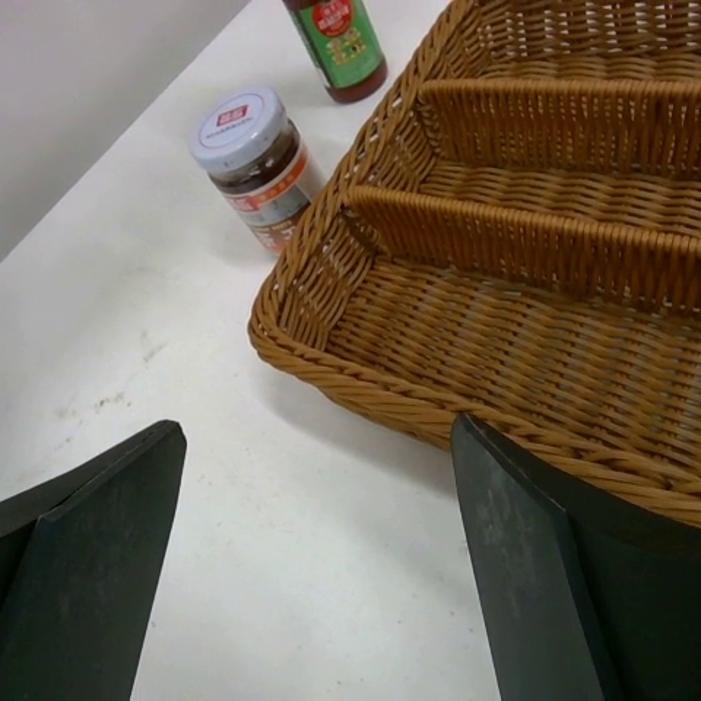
Counting only the direction the gripper points, the white-lidded jar located at x=247, y=145 is ahead of the jaw tips by 0.218 m.
Laterally, the wicker tray located at x=555, y=259 lies away from the gripper tips by 0.108 m to the right.
Relative to the jaws, the side-to-side position of the sauce bottle located at x=335, y=28 is 0.007 m to the right.
The left/right displacement of the white-lidded jar located at x=247, y=145 relative to the tool tip is 0.043 m to the left.
The wicker tray located at x=555, y=259 has a depth from the camera of 0.266 m.
The sauce bottle located at x=335, y=28 lies ahead of the gripper tips, along the gripper axis, by 0.363 m.
